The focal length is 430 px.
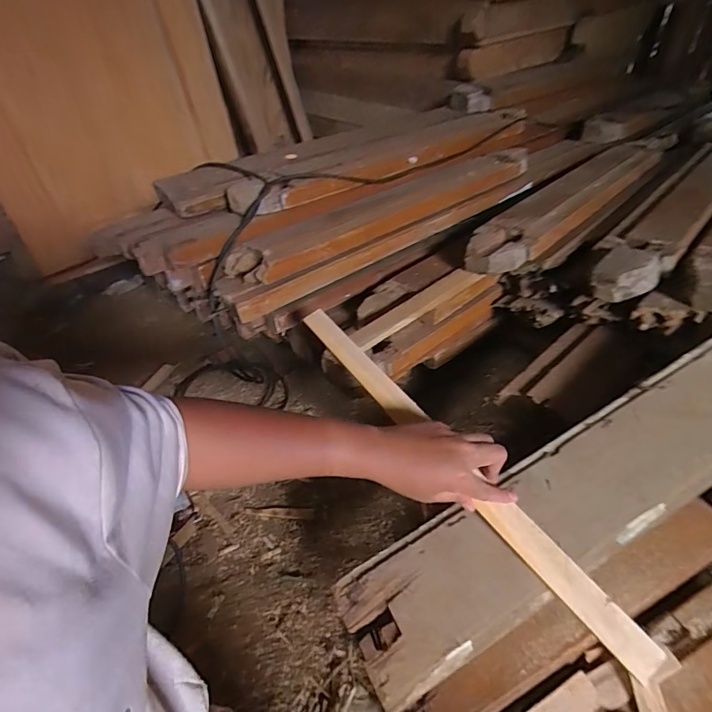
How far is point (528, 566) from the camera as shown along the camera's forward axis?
1.530ft

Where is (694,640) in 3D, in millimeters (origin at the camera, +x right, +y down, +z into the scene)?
(394, 331, 498)

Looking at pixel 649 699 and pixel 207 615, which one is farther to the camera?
pixel 207 615

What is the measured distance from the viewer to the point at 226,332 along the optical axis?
105.2 cm

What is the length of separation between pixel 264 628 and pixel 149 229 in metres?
0.747

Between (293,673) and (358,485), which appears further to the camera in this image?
(358,485)

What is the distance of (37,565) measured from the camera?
0.193 m

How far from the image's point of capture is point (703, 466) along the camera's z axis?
1.638 ft

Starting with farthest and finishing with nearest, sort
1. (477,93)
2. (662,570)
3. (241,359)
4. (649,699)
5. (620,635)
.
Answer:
(477,93) → (241,359) → (662,570) → (649,699) → (620,635)

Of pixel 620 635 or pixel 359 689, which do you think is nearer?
pixel 620 635

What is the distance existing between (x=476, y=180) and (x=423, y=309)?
0.421 metres

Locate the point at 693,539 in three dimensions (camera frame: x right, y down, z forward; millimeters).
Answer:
(417, 227, 529)

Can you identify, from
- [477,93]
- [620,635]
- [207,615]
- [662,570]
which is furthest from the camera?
[477,93]

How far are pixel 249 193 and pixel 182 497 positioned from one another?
59.3 cm

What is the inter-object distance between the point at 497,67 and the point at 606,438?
4.150ft

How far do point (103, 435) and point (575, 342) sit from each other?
0.738m

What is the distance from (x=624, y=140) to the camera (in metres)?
1.198

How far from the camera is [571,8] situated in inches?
50.64

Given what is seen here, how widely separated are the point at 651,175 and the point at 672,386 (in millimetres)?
709

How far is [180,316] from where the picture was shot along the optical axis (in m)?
1.318

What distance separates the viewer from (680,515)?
54.1 cm

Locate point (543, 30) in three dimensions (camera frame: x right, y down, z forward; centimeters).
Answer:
(58.1, -100.6, 132.3)

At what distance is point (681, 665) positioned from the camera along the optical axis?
47.6 cm
